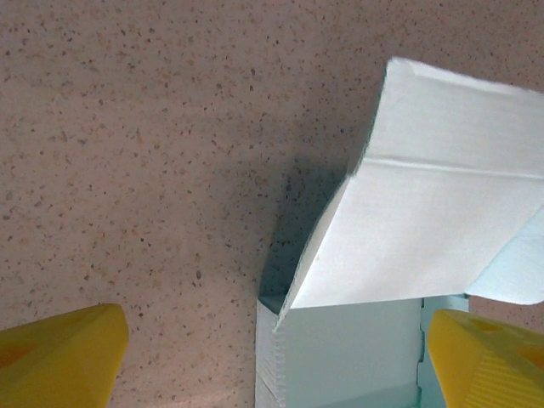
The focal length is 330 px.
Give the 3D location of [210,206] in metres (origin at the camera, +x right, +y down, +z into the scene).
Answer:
(-0.040, 0.002, 0.216)

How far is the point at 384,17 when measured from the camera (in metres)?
0.268

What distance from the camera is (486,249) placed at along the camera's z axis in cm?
20.6

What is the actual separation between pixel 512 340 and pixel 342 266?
10.8 cm

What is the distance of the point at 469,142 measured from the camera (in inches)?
5.72

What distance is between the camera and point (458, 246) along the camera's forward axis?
0.640ft

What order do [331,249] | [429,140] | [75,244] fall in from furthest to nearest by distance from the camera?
1. [75,244]
2. [331,249]
3. [429,140]

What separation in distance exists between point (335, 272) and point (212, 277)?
0.272 feet

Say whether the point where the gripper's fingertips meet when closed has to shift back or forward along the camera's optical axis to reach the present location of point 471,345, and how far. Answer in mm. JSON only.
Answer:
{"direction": "back", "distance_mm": 19}

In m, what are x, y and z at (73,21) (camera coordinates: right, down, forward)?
(-0.115, -0.105, 0.189)

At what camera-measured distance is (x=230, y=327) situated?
0.220 m

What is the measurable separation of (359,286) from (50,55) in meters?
0.221

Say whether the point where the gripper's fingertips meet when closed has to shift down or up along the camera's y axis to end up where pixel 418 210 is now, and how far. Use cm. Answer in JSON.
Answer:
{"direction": "up", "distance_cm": 3.1}

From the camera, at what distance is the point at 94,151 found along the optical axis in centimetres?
19.3

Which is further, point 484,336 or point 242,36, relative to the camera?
point 242,36

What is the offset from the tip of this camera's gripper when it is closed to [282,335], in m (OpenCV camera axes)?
(0.006, 0.050, 0.119)

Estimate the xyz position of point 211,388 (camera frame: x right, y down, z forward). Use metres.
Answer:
(-0.040, 0.121, 0.215)

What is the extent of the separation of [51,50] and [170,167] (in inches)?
3.58

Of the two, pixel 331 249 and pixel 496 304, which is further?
pixel 496 304

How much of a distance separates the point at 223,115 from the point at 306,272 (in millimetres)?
117

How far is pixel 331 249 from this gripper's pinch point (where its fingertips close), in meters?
0.079

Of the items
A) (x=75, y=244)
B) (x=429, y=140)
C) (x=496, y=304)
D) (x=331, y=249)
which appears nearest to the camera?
(x=429, y=140)

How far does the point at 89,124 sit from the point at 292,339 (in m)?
0.193

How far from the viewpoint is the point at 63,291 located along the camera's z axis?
0.611 ft

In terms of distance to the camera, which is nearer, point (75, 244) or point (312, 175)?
point (75, 244)

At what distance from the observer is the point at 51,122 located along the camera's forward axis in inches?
7.28

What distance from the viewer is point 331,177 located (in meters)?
0.249
